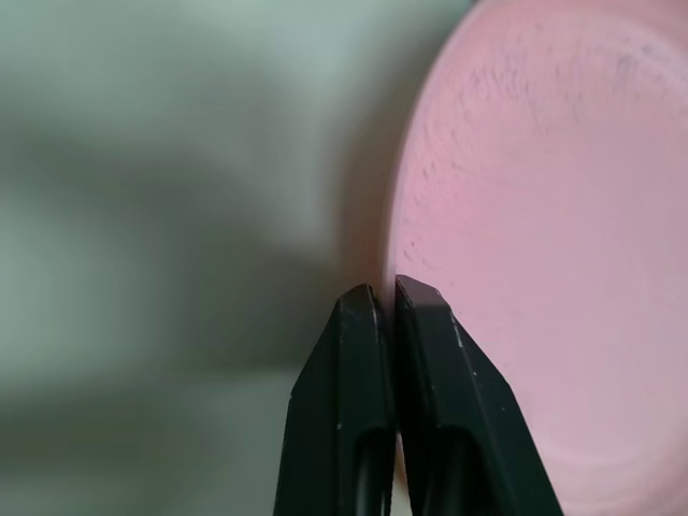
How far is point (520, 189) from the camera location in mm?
131

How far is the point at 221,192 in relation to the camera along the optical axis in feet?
0.328

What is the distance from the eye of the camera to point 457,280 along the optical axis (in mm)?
118

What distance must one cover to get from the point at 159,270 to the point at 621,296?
15.2 centimetres

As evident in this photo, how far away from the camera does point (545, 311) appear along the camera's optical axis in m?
0.131

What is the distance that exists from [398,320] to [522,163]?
8.0 centimetres

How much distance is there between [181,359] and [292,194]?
0.048m

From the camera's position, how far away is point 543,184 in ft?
0.446

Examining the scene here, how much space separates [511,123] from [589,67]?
4.2 cm

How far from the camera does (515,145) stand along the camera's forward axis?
13.1 cm

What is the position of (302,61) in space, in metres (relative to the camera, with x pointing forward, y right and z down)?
(0.119, -0.010, -0.055)

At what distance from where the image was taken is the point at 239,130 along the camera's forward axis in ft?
0.344

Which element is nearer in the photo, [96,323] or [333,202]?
[96,323]

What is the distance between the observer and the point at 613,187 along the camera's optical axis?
15.2cm

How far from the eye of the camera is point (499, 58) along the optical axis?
125 millimetres

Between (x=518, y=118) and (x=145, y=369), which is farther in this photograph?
(x=518, y=118)

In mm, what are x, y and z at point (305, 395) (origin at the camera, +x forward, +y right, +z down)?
(65, -5, 21)

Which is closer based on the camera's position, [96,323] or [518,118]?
[96,323]

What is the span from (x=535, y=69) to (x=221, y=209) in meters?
0.106

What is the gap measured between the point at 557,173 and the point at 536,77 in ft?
0.102

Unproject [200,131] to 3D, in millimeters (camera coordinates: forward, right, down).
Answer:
(100, -33, -30)
